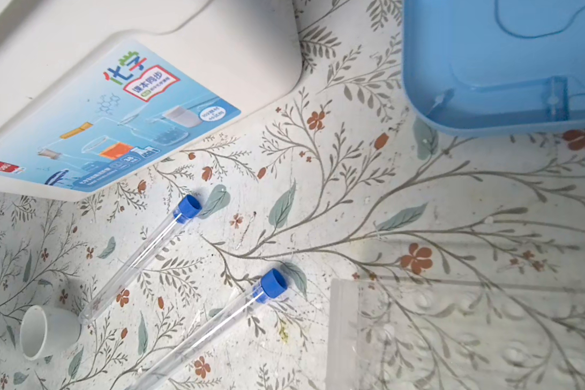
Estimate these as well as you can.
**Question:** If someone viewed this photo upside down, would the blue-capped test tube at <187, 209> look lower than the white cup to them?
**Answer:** yes

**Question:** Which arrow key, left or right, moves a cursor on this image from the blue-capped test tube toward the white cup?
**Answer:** left

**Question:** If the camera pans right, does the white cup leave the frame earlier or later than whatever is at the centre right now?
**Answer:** earlier

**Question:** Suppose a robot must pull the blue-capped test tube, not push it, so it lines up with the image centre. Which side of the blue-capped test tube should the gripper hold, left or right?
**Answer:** right

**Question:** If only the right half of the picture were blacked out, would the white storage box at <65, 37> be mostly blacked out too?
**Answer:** no

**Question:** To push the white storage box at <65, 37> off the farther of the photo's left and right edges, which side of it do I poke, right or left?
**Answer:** left

